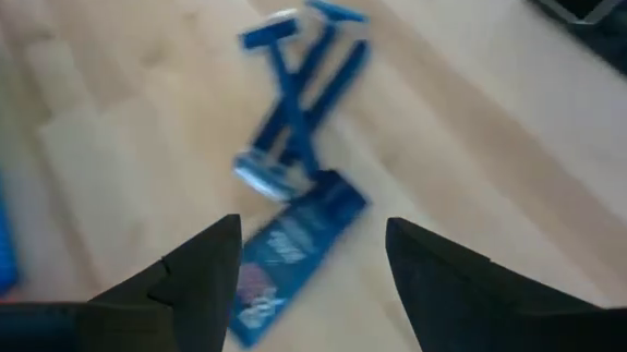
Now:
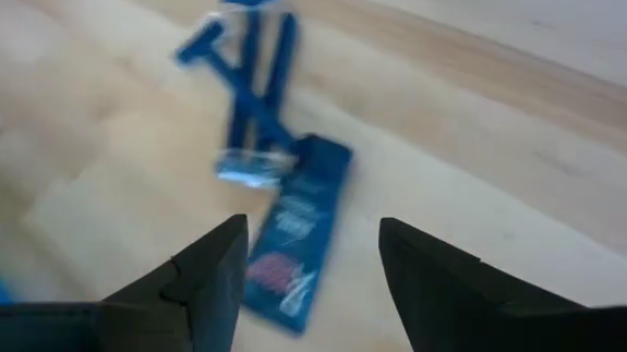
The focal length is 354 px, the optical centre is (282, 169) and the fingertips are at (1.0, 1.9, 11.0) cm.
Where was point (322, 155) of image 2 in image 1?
[337, 194]
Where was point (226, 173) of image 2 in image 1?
[242, 170]
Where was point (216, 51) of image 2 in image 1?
[280, 49]
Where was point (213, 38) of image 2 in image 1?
[282, 35]
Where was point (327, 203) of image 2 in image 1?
[323, 241]
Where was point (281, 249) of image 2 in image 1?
[264, 264]
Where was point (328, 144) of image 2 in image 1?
[347, 187]
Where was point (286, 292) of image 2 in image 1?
[251, 305]
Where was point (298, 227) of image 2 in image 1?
[288, 251]
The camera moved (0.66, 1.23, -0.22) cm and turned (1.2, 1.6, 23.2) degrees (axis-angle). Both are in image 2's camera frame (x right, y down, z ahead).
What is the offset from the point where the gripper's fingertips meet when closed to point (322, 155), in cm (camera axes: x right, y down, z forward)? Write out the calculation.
In image 1: (337, 194)
Lens distortion: small
Corrected for the turn = (337, 194) rotated by (-1.2, -1.6, -23.2) degrees = (334, 179)
Parallax in y = 179 - 155 = 24 px
Pixels from centre = 179 - 169 = 10 px
Depth = (focal length × move down - pixels from centre × move ahead) / parallax = (354 × 1.23 - 10 × (-0.22)) / 24 = (435.42 - (-2.2)) / 24 = 437.62 / 24 = 18.2 cm
Right of the camera = (x - centre x) × depth / focal length = (322 - 282) × 18.2 / 354 = 2.1 cm
Down from the camera = (y - centre y) × depth / focal length = (155 - 169) × 18.2 / 354 = -0.7 cm
Offset = (right, down, depth) - fingertips = (2.1, -0.7, 18.2) - (1.0, 1.9, 11.0) = (1.1, -2.6, 7.2) cm
Between the fingers? no
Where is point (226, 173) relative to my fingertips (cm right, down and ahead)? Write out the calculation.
In image 1: (242, 170)
Lens distortion: small
Corrected for the turn = (242, 170) rotated by (-1.2, -1.6, -23.2) degrees = (237, 195)
Parallax in y = 195 - 173 = 22 px
Pixels from centre = 195 - 169 = 26 px
Depth = (focal length × move down - pixels from centre × move ahead) / parallax = (354 × 1.23 - 26 × (-0.22)) / 22 = (435.42 - (-5.72)) / 22 = 441.14 / 22 = 20.1 cm
Right of the camera = (x - centre x) × depth / focal length = (226 - 282) × 20.1 / 354 = -3.2 cm
Down from the camera = (y - centre y) × depth / focal length = (173 - 169) × 20.1 / 354 = 0.2 cm
Offset = (right, down, depth) - fingertips = (-3.2, 0.2, 20.1) - (1.0, 1.9, 11.0) = (-4.2, -1.7, 9.1) cm
Between the fingers? no
